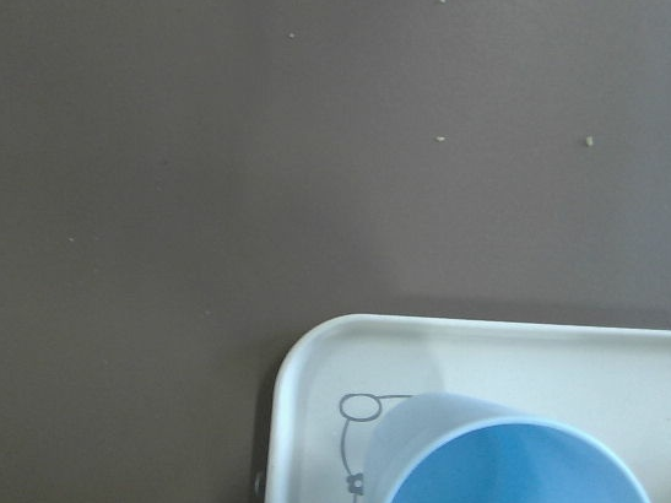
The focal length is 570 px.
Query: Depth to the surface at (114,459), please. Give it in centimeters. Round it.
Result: about 24 centimeters
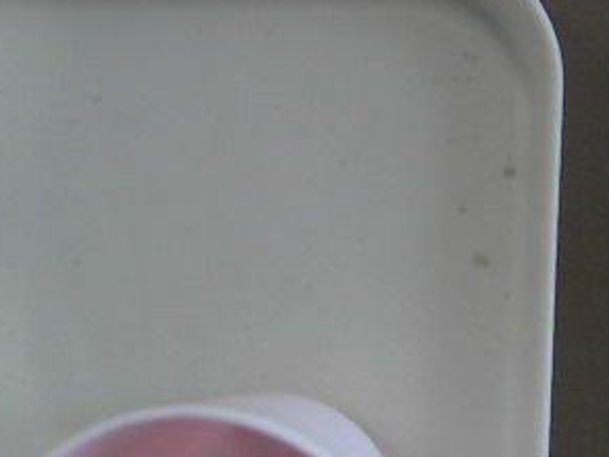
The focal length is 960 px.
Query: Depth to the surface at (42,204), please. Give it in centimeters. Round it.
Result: about 25 centimeters
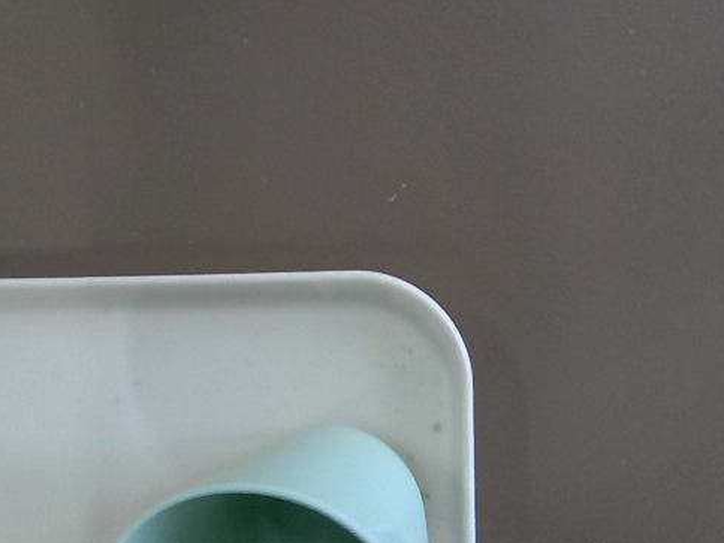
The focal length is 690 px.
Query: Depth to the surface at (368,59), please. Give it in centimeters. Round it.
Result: about 22 centimeters
